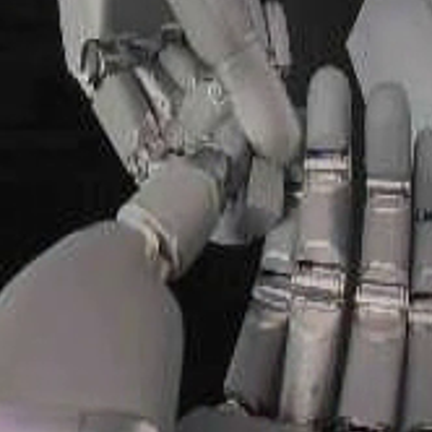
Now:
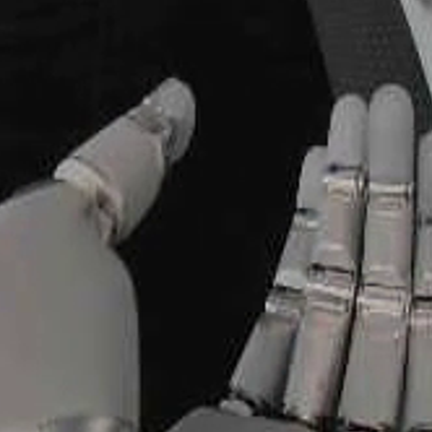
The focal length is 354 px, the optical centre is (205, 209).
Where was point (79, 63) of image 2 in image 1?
[72, 190]
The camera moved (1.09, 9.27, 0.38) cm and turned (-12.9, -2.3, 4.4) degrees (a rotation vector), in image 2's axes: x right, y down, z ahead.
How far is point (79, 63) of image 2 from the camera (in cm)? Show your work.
In image 1: (72, 190)
Lens distortion: too large to triangulate
Depth ≈ 84.3 cm
